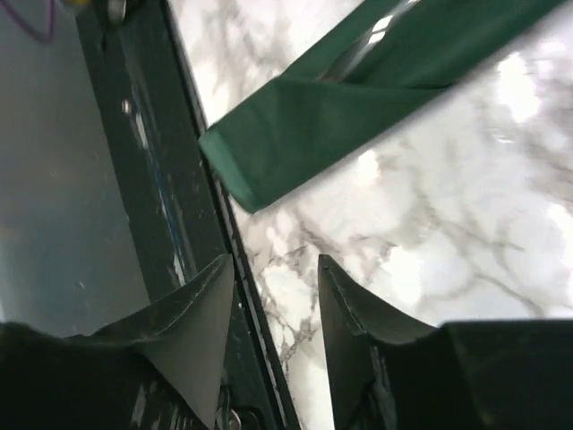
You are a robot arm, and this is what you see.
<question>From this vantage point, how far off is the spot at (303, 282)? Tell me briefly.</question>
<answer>Along the camera's viewing axis, the spot at (303, 282) is 287 millimetres out.</answer>
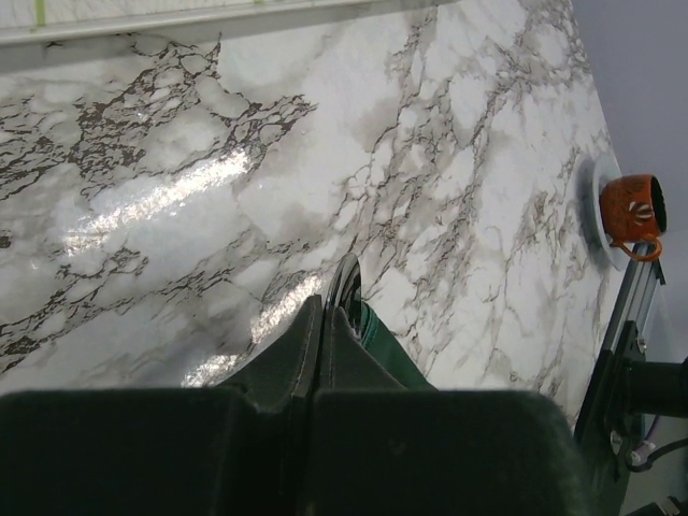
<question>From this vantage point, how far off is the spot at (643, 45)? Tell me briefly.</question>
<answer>Along the camera's viewing axis, the spot at (643, 45) is 578 millimetres out.</answer>
